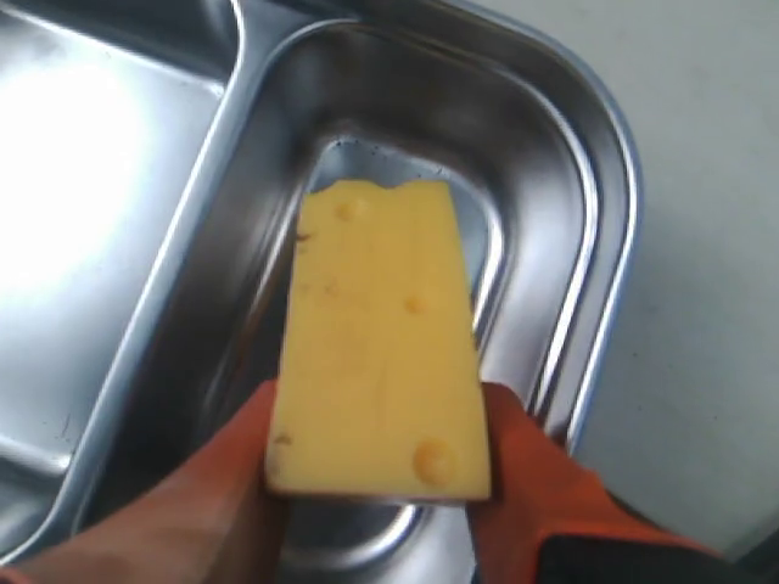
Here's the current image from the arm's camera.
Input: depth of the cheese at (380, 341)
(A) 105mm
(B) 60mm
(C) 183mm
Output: A
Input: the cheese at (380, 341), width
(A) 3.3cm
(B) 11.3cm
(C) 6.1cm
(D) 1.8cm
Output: A
